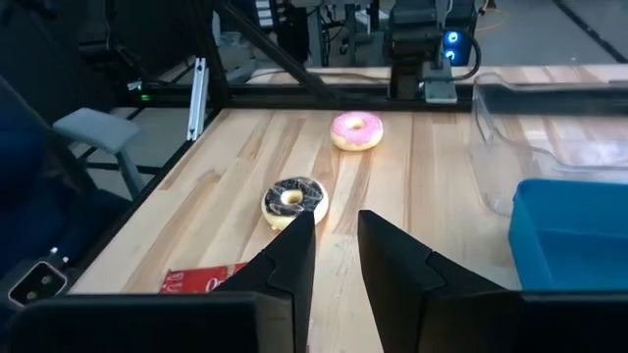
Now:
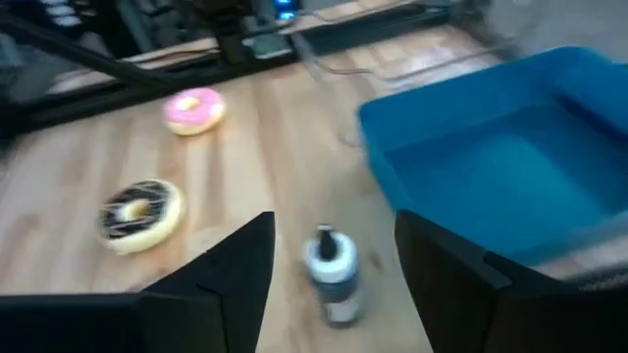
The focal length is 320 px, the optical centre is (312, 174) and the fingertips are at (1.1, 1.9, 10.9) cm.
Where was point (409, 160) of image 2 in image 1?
[560, 249]
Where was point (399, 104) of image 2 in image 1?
[570, 193]
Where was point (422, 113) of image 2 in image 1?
[594, 210]
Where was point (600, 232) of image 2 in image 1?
out of view
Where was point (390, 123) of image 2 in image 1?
[551, 206]
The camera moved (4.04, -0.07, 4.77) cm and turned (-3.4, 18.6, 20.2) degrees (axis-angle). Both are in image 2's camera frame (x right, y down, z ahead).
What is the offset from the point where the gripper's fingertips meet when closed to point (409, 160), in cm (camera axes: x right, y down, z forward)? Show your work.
Match in image 1: (560, 249)
Lens distortion: small, but there's too little parallax to triangulate reliably
Depth: about 34.8 cm
Right of the camera = (x - centre x) * depth / focal length = (409 - 312) * 34.8 / 320 = 10.5 cm
Down from the camera = (y - centre y) * depth / focal length = (160 - 174) * 34.8 / 320 = -1.5 cm
Offset = (right, down, depth) - fingertips = (10.5, -1.5, 34.8) - (1.1, 1.9, 10.9) = (9.4, -3.4, 23.9) cm
Would closing now pinch that exact spot? no
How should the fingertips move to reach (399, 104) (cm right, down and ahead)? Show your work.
Match in image 1: (570, 193)
Lens distortion: small
Without the rotation = (570, 193) rotated by (3.4, -18.6, -20.2) degrees = (422, 114)
Disparity in x = 422 - 399 = 23 px
Pixels from centre = 422 - 312 = 110 px
Depth = (focal length * move right - pixels from centre * move ahead) / disparity = (320 * 4.04 - 110 * 4.77) / 23 = (1292.8 - 524.7) / 23 = 768.1 / 23 = 33.4 cm
Right of the camera = (x - centre x) * depth / focal length = (399 - 312) * 33.4 / 320 = 9.1 cm
Down from the camera = (y - centre y) * depth / focal length = (104 - 174) * 33.4 / 320 = -7.3 cm
Offset = (right, down, depth) - fingertips = (9.1, -7.3, 33.4) - (1.1, 1.9, 10.9) = (8.0, -9.2, 22.5) cm
Would closing now pinch that exact spot? no
